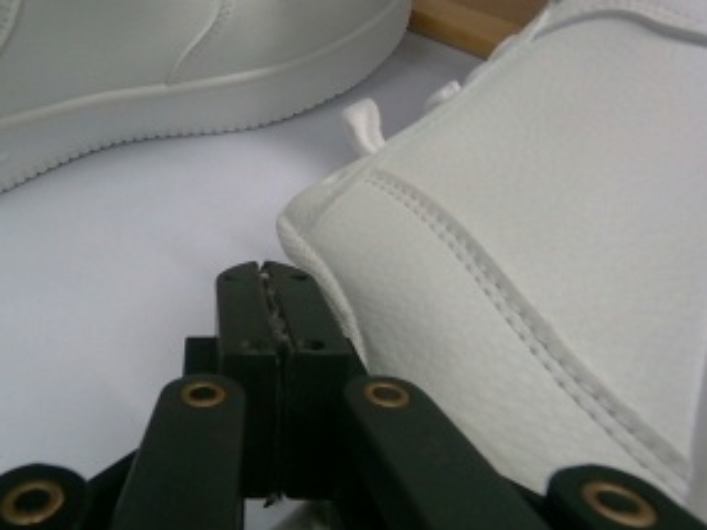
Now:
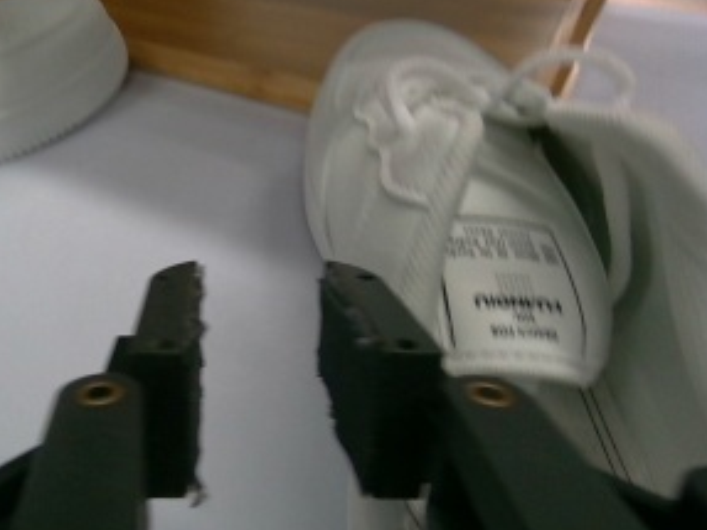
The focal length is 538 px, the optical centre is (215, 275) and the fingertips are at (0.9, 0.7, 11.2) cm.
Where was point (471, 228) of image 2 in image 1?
out of view
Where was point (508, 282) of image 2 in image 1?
out of view
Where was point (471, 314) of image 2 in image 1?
out of view
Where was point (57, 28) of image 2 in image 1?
out of view
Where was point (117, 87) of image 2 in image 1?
[392, 51]
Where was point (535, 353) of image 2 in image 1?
out of view
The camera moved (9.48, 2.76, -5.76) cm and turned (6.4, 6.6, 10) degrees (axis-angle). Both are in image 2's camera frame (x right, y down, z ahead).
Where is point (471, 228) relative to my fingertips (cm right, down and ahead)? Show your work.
Same point in image 1: out of view, so can't triangulate
Estimated depth ≈ 11.0 cm
Right of the camera = (x - centre x) * depth / focal length = (471 - 215) * 11.0 / 538 = 5.2 cm
Down from the camera = (y - centre y) * depth / focal length = (228 - 275) * 11.0 / 538 = -1.0 cm
Offset = (right, down, depth) - fingertips = (5.2, -1.0, 11.0) - (0.9, 0.7, 11.2) = (4.3, -1.7, -0.2) cm
If I closed now, would that point be between the fingertips? maybe
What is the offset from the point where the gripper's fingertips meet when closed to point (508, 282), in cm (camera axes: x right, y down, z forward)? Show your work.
Same point in image 1: out of view, so can't triangulate
Estimated depth ≈ 10.3 cm
Right of the camera = (x - centre x) * depth / focal length = (508 - 215) * 10.3 / 538 = 5.6 cm
Down from the camera = (y - centre y) * depth / focal length = (282 - 275) * 10.3 / 538 = 0.1 cm
Offset = (right, down, depth) - fingertips = (5.6, 0.1, 10.3) - (0.9, 0.7, 11.2) = (4.7, -0.6, -0.9) cm
If I closed now, would that point be between the fingertips? maybe
